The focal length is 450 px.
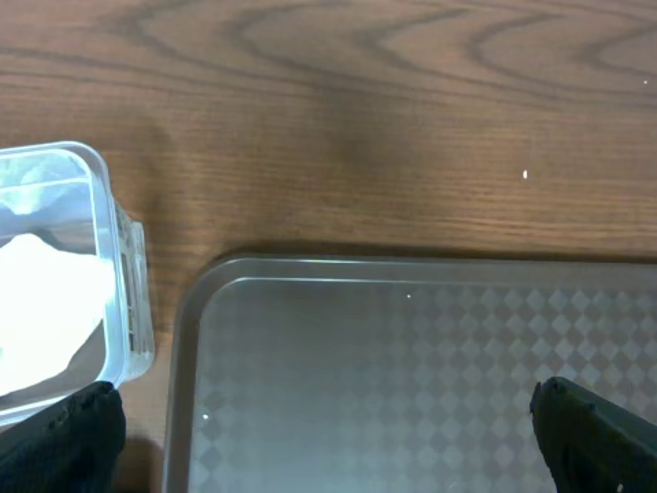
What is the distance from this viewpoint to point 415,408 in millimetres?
304

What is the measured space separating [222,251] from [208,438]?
126mm

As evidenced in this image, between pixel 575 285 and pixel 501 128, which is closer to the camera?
pixel 575 285

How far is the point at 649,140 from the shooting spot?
38.0 cm

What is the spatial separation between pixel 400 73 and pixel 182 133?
0.18 metres

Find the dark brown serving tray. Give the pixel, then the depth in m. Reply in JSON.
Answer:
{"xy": [459, 358], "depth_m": 0.315}

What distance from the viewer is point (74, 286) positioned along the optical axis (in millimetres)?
291

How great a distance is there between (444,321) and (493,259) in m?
0.06

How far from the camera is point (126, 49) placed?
0.35 metres

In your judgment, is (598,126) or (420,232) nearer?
(420,232)

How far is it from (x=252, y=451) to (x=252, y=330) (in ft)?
0.25

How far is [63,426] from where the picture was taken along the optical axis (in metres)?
0.08

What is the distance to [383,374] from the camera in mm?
307

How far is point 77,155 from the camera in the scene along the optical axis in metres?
0.22

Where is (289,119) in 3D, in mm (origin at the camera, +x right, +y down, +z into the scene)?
(-31, -100, 352)

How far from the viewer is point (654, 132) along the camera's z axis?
383 millimetres

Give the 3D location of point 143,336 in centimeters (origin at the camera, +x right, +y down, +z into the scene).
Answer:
(-11.5, 5.5, 27.3)

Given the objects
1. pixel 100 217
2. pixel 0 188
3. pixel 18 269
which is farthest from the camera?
pixel 18 269
